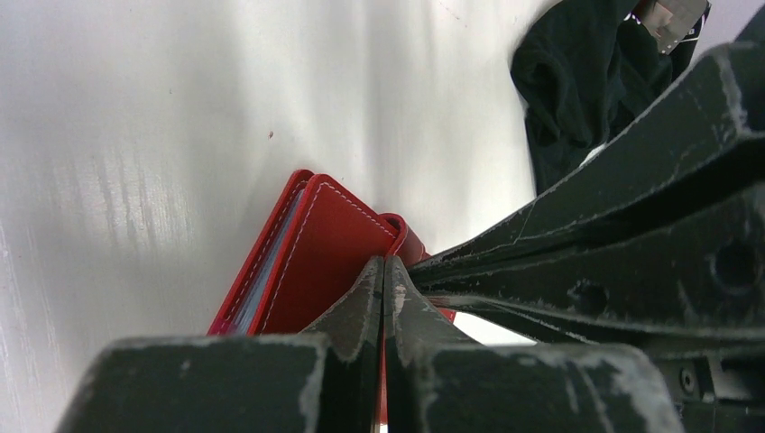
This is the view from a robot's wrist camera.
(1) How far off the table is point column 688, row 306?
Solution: 115 millimeters
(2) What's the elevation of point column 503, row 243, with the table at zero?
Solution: 68 millimeters
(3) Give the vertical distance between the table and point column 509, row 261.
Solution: 70 millimeters
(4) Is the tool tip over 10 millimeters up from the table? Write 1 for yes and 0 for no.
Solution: 1
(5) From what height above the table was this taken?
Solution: 119 millimeters
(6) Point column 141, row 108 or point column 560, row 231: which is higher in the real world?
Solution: Point column 560, row 231
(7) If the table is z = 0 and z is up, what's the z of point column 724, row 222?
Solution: 119 millimeters
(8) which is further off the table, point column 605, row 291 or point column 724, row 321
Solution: Point column 724, row 321
